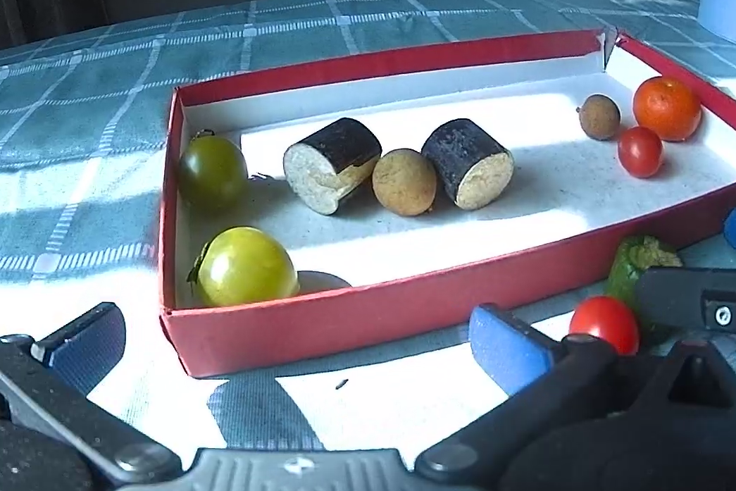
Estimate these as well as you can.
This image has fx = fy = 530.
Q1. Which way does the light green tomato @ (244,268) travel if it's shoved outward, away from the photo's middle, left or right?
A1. left

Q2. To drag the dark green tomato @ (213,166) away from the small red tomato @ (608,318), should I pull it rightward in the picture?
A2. no

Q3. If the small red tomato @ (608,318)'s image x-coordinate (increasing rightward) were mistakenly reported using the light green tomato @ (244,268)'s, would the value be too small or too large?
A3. too small

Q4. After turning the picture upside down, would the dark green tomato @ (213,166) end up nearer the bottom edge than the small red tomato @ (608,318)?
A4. yes

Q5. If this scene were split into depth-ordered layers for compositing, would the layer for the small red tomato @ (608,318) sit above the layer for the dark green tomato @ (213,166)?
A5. yes

